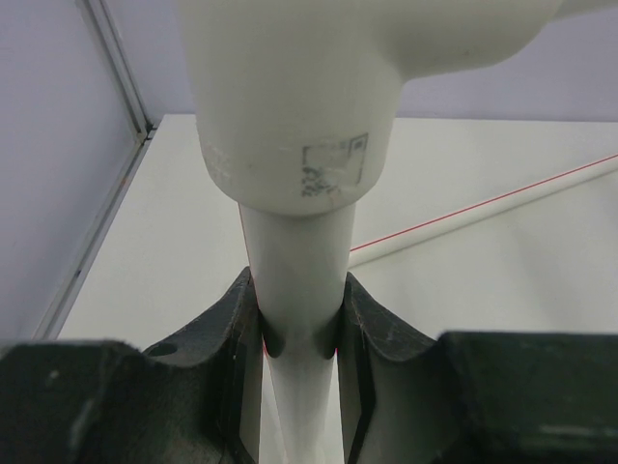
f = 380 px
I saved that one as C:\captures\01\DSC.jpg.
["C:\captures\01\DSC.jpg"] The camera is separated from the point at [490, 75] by 61.1 centimeters.
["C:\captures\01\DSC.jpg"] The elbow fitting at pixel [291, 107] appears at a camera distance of 5.2 centimeters.
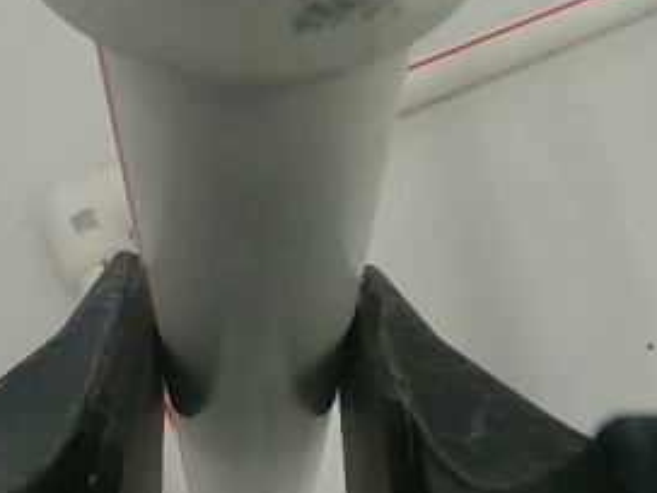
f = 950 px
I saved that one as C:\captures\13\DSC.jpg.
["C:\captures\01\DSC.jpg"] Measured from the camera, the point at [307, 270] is 8.5 centimeters away.
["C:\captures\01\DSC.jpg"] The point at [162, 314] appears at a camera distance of 43.1 centimeters.
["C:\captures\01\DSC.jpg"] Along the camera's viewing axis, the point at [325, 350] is 11.6 centimeters out.
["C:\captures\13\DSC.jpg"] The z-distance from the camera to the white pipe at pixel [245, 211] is 8.0 centimeters.
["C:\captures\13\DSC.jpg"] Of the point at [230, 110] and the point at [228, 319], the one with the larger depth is the point at [228, 319].
